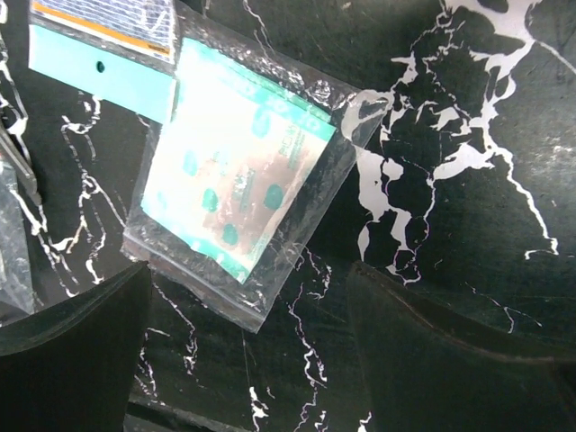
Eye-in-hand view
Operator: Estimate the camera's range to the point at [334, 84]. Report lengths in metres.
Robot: 0.143 m
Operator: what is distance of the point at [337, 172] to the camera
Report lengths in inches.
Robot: 6.2 in
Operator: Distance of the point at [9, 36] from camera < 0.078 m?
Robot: no
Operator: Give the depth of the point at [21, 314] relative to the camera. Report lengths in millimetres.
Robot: 288 mm
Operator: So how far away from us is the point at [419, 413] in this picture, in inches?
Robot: 3.4 in
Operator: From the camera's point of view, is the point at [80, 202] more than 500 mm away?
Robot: no
